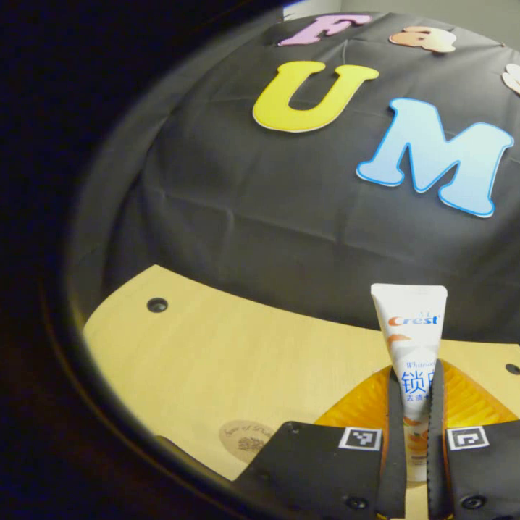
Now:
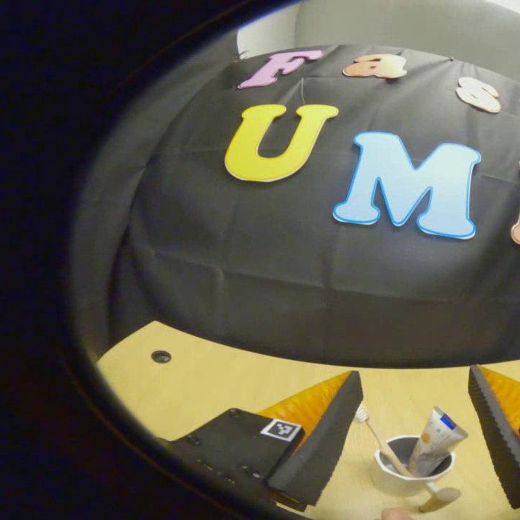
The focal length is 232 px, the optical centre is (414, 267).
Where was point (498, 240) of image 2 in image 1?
[513, 225]
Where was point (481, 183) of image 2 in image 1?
[508, 167]
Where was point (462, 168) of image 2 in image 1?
[493, 149]
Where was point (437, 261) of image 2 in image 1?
[450, 234]
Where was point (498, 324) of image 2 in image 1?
[493, 305]
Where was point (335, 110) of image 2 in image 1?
[375, 73]
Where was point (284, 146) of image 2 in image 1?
[317, 101]
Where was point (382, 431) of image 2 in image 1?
hidden
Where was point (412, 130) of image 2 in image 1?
[450, 104]
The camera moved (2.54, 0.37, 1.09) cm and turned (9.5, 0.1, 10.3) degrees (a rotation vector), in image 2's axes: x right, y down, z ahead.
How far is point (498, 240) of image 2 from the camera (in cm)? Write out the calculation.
Same point in image 1: (513, 225)
Lens distortion: too large to triangulate
Depth: about 71.4 cm
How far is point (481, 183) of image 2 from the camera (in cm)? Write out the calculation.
Same point in image 1: (508, 167)
Lens distortion: too large to triangulate
Depth: about 68.2 cm
